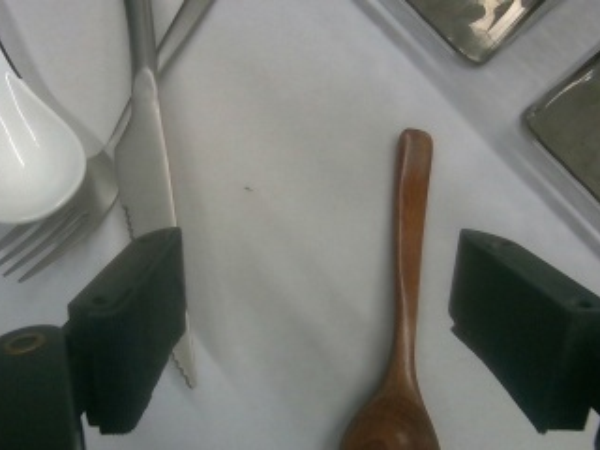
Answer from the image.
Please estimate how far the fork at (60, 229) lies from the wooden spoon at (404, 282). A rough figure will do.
0.14 m

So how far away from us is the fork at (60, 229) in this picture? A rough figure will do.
0.15 m

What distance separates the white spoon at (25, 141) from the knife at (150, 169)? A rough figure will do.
0.05 m

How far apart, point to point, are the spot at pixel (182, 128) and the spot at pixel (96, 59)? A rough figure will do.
0.05 m

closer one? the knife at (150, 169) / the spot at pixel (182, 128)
the knife at (150, 169)

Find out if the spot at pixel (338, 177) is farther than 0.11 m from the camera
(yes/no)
yes

